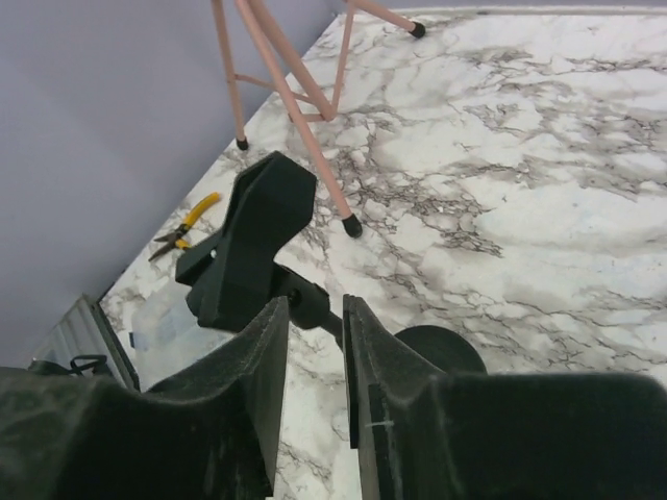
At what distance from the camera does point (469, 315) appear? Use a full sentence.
Seen from the camera, point (469, 315) lies at a depth of 38.0 cm.
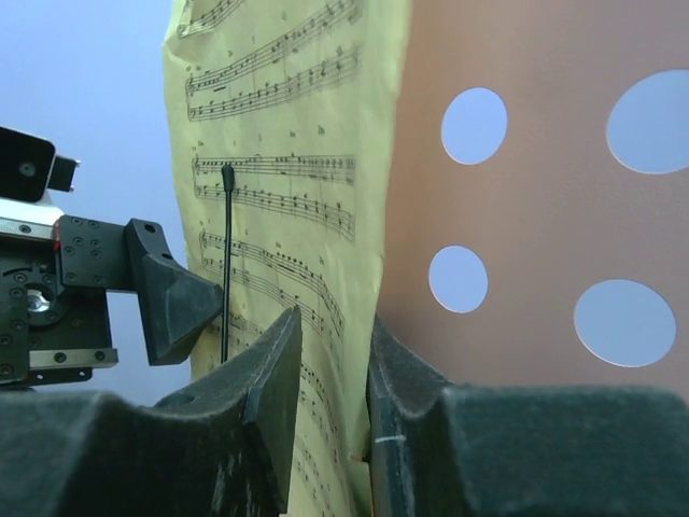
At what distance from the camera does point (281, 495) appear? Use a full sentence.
Seen from the camera, point (281, 495) lies at a depth of 9.9 cm.
